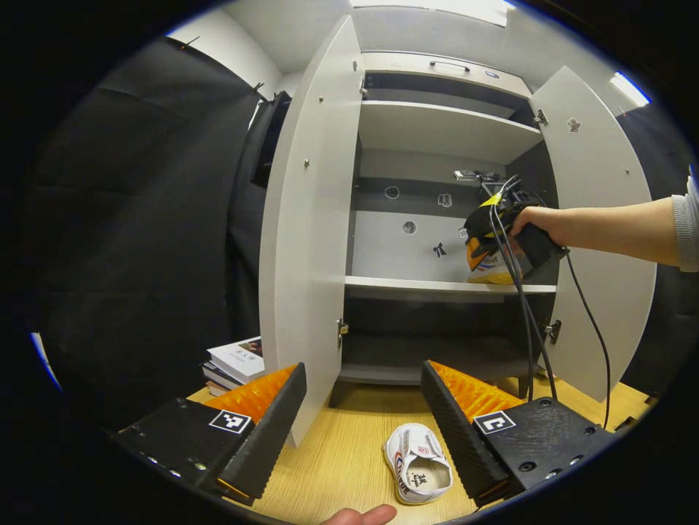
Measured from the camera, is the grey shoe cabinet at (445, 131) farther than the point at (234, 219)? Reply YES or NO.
NO

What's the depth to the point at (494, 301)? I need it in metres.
About 0.578 metres from the camera.

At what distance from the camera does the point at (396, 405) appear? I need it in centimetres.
I'd say 41.9 centimetres.

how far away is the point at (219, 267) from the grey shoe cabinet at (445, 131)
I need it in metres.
approx 0.826 metres

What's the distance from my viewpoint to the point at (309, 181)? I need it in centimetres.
19.3 centimetres.

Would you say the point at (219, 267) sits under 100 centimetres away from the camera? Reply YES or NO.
YES

